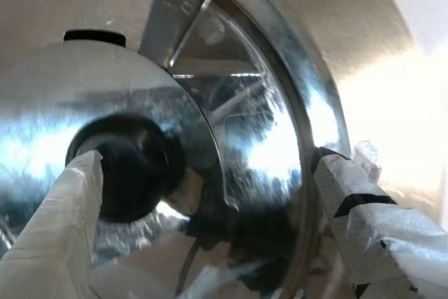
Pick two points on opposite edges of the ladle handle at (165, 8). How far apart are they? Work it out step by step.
Physical size ≈ 1.9 cm
Edges: (152, 1), (191, 23)
Size in pixels = √((191 - 152)² + (23 - 1)²) = 45 px
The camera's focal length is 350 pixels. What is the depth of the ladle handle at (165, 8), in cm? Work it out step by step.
Distance = focal length × physical size / size in pixels = 350 × 1.9 / 45 = 14.8 cm
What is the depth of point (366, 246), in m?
0.07
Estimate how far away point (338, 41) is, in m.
0.13
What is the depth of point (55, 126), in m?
0.12
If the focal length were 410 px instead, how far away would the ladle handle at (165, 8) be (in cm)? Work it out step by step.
Distance = focal length × physical size / size in pixels = 410 × 1.9 / 45 = 17.3 cm
